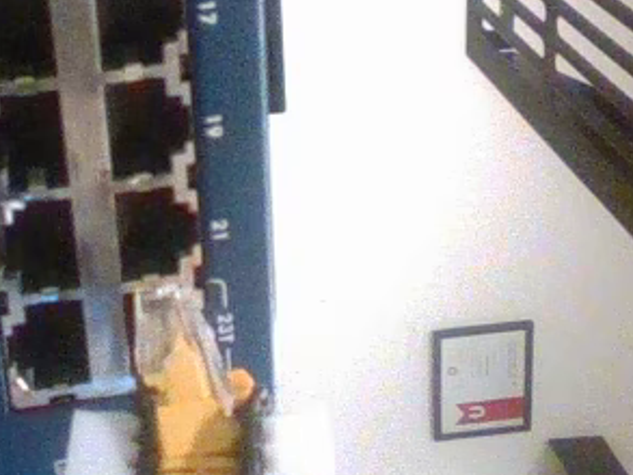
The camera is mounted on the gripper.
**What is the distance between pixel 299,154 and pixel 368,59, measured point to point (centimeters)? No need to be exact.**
24 centimeters

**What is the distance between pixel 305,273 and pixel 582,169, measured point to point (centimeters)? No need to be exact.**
227 centimeters

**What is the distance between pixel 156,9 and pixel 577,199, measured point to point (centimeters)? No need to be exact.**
266 centimeters

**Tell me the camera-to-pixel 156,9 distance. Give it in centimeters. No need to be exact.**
15 centimeters

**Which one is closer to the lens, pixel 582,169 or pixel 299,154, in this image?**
pixel 582,169

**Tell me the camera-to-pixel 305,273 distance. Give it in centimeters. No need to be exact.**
274 centimeters

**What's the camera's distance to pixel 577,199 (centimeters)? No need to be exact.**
275 centimeters

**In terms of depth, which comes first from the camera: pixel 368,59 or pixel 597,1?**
pixel 597,1

